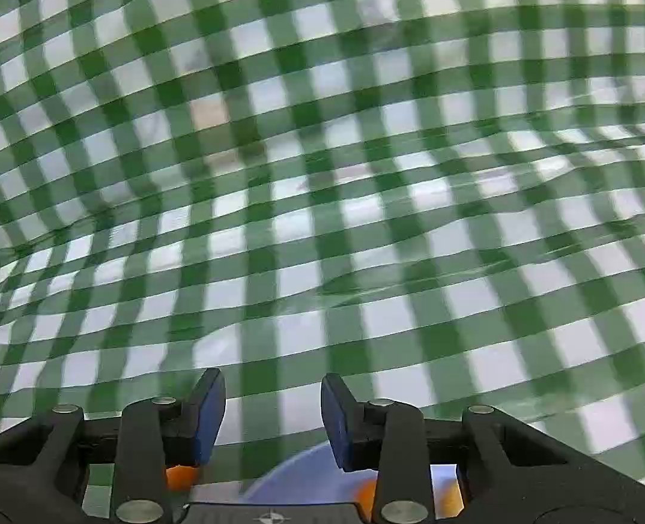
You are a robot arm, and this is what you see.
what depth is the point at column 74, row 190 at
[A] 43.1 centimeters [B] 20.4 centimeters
[A]
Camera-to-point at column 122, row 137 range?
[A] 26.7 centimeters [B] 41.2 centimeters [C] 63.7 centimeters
[B]
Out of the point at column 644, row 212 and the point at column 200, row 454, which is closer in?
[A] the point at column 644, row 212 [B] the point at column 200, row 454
[B]
